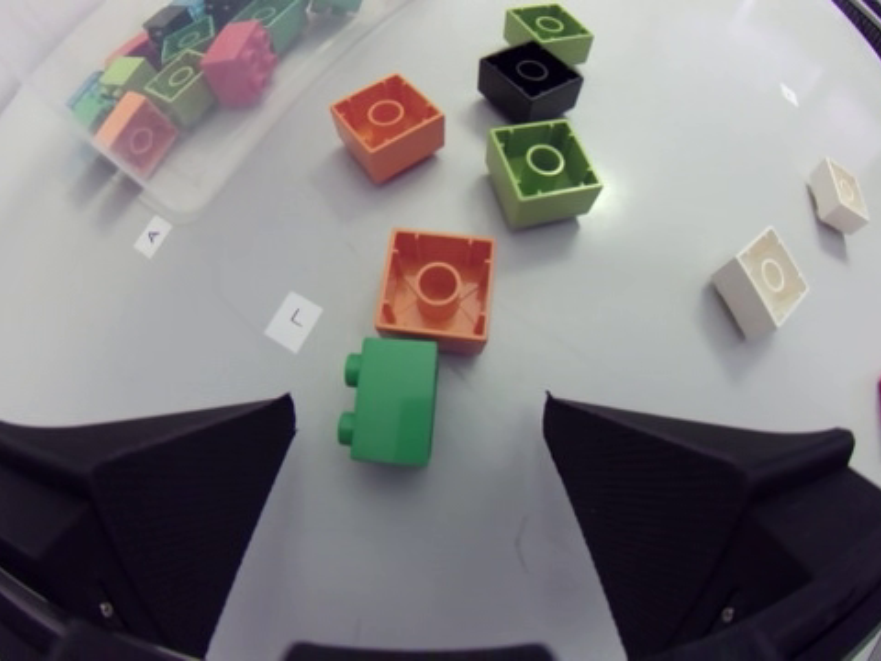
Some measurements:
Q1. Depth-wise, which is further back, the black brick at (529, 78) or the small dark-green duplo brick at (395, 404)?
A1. black brick

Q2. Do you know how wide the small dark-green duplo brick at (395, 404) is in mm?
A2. 19

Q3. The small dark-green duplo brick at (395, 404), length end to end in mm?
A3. 31

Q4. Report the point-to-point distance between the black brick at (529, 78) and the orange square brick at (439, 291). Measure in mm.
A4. 96

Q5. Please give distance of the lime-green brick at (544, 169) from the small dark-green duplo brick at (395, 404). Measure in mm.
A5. 98

